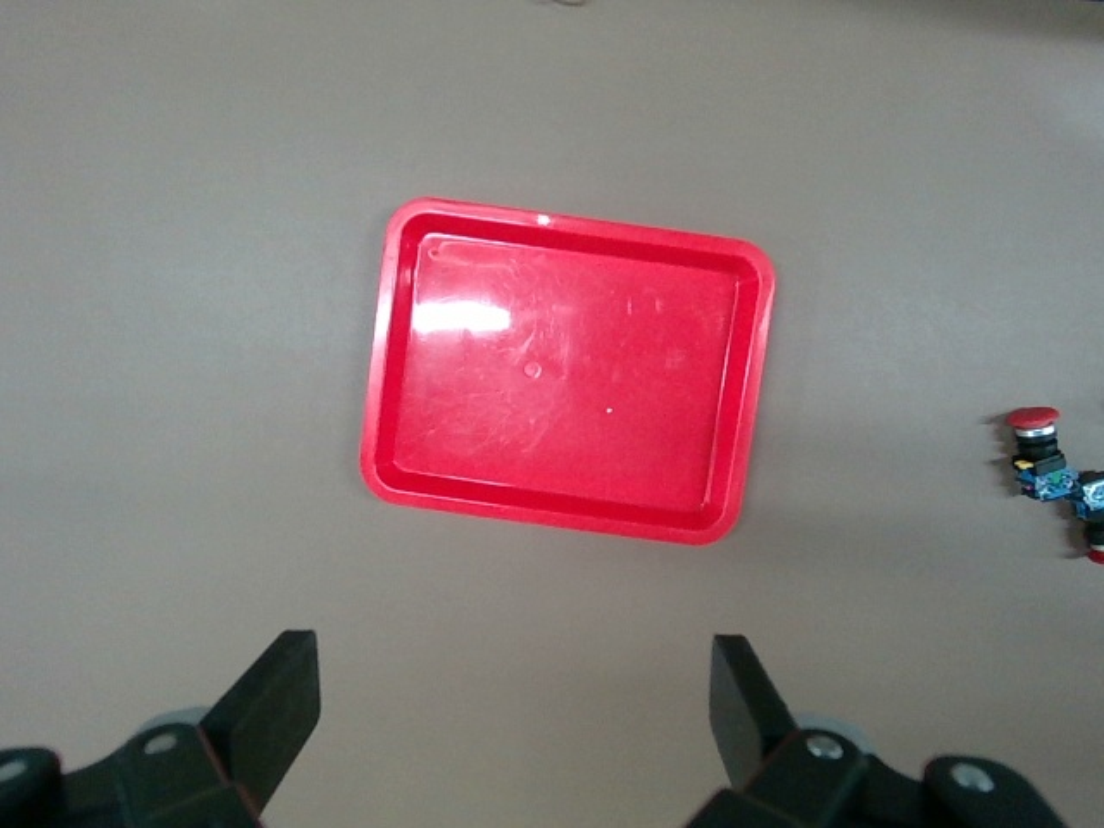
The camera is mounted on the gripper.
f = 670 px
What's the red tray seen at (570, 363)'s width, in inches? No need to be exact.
13 in
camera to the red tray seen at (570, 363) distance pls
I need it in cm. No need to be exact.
60 cm
